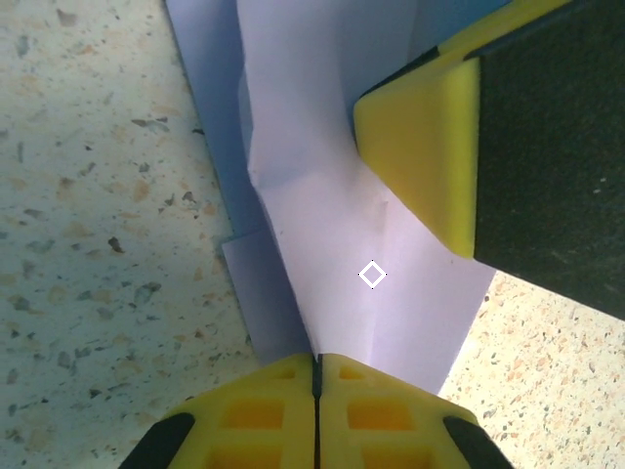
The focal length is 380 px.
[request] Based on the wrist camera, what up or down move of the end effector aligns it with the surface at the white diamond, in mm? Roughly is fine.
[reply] up: 16 mm
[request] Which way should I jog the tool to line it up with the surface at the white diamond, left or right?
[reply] right
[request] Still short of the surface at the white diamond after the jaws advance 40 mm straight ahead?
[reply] no
